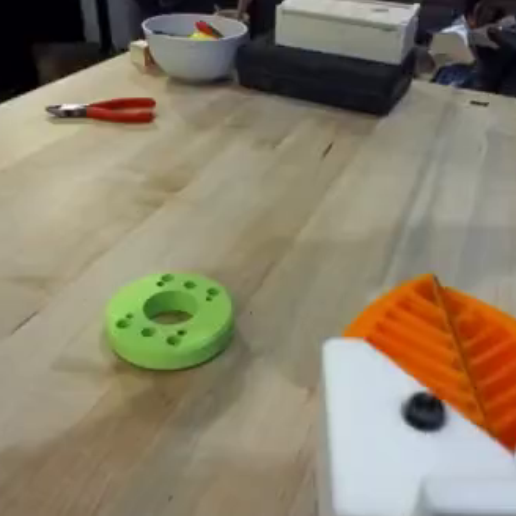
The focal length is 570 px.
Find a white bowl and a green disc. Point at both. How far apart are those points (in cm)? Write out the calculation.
White bowl: pixel (194, 60), depth: about 80.9 cm
Green disc: pixel (169, 316), depth: about 41.8 cm
Gap in the image plane: about 33.6 cm
Depth gap = 80.9 - 41.8 = 39.1 cm
Distance = sqrt(gap in the image plane^2 + depth gap^2) = sqrt(33.6^2 + 39.1^2) = 51.6 cm
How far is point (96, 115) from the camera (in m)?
0.720
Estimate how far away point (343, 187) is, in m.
0.612
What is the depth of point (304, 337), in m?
0.417
